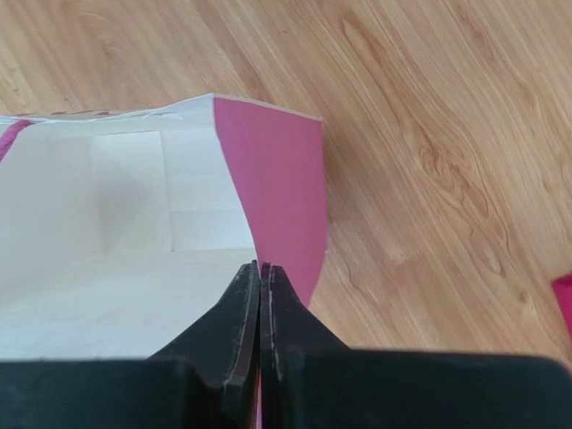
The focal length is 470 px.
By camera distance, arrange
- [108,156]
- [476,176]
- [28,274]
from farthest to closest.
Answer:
[476,176], [108,156], [28,274]

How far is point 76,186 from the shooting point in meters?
0.367

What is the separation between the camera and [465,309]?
0.428m

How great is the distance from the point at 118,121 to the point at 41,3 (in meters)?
0.137

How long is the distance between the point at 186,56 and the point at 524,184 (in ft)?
1.018

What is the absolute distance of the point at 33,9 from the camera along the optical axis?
404 millimetres

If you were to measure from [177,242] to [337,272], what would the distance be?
145mm

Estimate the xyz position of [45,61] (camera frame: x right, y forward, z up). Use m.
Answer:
(-0.217, 0.410, 0.138)

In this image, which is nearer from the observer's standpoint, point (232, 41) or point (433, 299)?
point (232, 41)

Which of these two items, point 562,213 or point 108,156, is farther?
point 562,213

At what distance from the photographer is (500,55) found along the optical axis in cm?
39.7

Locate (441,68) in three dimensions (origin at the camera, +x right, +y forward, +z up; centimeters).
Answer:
(12.9, 40.0, 12.2)

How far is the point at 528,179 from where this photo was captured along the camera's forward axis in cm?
41.0

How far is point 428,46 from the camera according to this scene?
39.8cm

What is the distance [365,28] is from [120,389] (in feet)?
1.344

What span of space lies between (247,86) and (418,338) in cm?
27.3

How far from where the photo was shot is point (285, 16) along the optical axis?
398mm

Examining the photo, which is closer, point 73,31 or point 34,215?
point 34,215

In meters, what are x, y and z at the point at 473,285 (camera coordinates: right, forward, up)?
(0.165, 0.425, -0.063)

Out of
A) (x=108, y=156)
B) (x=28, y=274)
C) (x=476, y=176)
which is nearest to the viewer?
(x=28, y=274)

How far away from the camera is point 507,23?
1.289 ft

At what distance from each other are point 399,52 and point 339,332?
0.252 metres

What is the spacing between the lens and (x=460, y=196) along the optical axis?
0.414m
